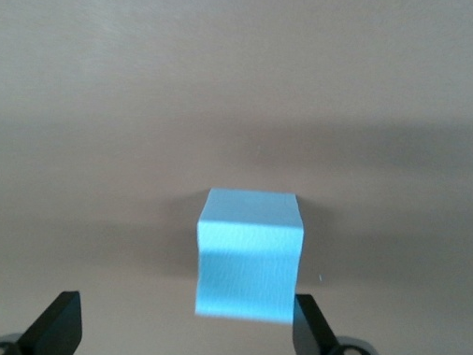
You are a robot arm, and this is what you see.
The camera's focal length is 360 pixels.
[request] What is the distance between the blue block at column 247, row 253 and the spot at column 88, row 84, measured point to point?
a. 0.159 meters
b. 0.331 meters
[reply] a
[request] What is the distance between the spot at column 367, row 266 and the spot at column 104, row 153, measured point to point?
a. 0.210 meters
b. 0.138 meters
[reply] a
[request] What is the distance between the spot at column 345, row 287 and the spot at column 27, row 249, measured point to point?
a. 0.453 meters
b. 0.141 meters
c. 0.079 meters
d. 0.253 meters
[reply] d
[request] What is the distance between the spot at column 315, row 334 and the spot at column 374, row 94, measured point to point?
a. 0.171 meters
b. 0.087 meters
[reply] a
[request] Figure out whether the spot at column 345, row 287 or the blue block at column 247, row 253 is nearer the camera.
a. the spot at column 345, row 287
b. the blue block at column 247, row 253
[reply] b
